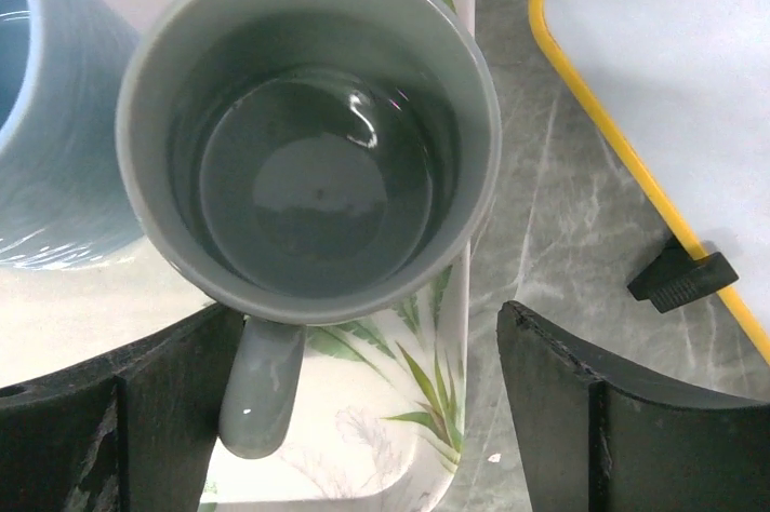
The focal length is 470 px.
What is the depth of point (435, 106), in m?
0.122
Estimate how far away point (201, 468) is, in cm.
11.5
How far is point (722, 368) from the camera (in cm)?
21.8
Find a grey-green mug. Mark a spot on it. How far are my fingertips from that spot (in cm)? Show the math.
Where the fingertips would meet: pixel (371, 309), depth ~ 14.9 cm
Grey-green mug: pixel (308, 128), depth ~ 13.8 cm
Forward = object depth - fingertip depth = 13.8 - 14.9 = -1.1 cm
Right of the fingertips ~ -1.8 cm
Down from the fingertips ~ -5.5 cm
Straight-line distance = sqrt(forward**2 + right**2 + down**2) = sqrt((-1.1)**2 + (-1.8)**2 + (-5.5)**2) = 5.9 cm
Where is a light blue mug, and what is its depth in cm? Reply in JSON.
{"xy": [12, 128], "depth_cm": 9.8}
